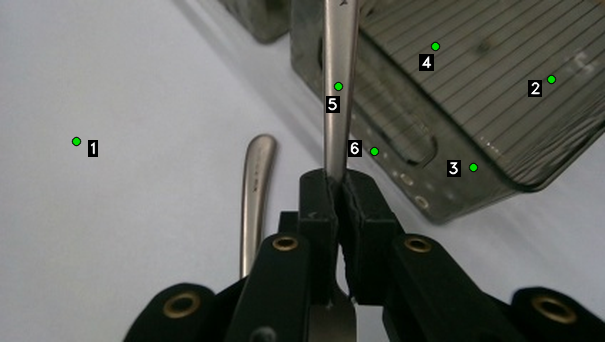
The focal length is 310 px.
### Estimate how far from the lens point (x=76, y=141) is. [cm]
Around 20.1 cm.

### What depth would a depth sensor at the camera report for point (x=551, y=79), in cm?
Around 22.2 cm.

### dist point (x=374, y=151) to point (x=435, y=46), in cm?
Around 10.7 cm.

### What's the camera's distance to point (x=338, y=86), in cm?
Around 7.8 cm.

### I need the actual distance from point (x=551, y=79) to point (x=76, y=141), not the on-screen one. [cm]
Around 33.1 cm.

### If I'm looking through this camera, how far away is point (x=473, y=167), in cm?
Around 12.4 cm.

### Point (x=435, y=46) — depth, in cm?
Around 23.0 cm.

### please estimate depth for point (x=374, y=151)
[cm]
Around 19.0 cm.

